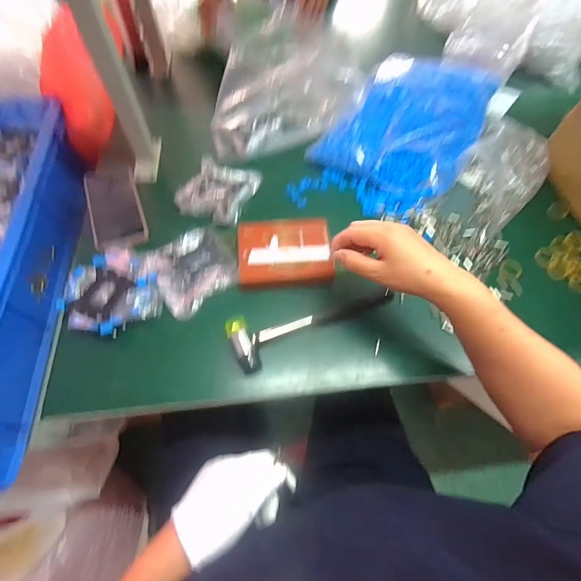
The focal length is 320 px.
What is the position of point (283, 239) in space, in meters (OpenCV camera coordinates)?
(-0.010, -0.077, 0.489)

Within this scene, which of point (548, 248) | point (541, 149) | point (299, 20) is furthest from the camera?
point (299, 20)

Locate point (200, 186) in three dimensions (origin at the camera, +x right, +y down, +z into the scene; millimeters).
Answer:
(-150, -174, 541)

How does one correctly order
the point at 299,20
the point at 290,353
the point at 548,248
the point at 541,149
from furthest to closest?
the point at 299,20 > the point at 541,149 > the point at 548,248 > the point at 290,353

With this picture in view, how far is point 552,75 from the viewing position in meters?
0.747

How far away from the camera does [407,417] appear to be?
119.1 cm

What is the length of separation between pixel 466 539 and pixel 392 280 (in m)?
0.224

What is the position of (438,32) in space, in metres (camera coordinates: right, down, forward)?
(0.390, -0.679, 0.846)

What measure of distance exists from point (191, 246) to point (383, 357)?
332 mm

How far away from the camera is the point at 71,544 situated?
70.0cm

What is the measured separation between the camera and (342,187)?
1.917 ft

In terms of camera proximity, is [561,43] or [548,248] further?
[561,43]

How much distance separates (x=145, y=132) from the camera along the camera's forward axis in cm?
55.0

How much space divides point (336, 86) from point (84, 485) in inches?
36.92

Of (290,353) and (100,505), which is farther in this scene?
(100,505)

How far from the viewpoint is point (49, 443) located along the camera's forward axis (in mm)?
448

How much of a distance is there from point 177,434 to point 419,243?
20.04 inches

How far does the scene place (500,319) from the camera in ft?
1.096

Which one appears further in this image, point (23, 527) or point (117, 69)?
point (23, 527)

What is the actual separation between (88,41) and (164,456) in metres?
0.631

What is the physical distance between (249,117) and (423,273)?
46.0cm

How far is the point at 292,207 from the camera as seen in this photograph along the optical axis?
1.828 ft

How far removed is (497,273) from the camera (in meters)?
0.510
